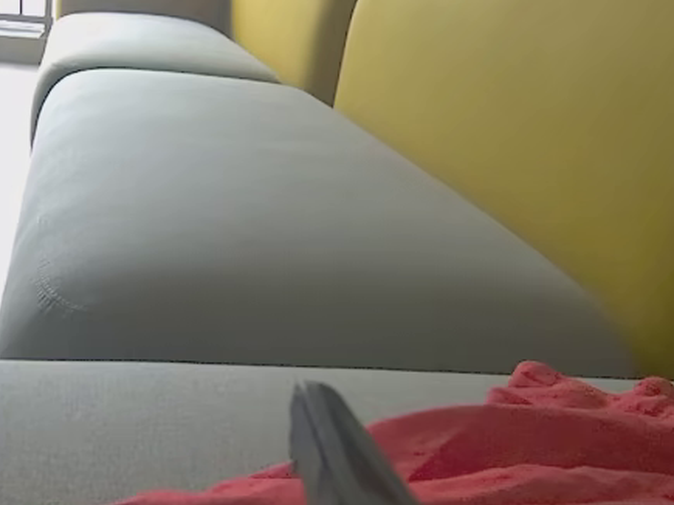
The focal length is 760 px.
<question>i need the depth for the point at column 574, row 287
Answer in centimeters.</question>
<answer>82.8 centimeters</answer>
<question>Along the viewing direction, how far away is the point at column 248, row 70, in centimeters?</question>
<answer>182.3 centimeters</answer>
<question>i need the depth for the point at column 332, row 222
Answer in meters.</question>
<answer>0.798 meters</answer>
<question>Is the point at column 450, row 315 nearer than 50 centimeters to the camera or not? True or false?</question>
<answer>False</answer>
